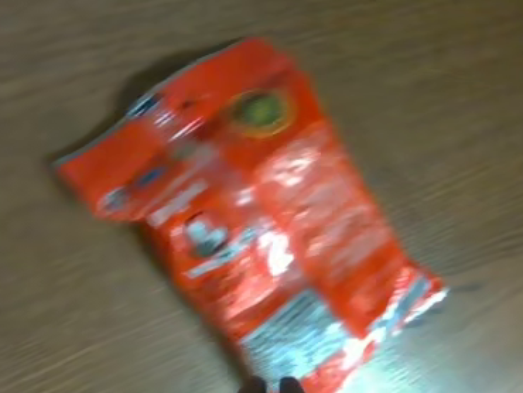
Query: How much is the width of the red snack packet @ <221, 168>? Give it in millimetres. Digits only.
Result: 96
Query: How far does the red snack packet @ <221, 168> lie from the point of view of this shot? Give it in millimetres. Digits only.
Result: 189
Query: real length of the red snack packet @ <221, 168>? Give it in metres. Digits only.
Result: 0.155
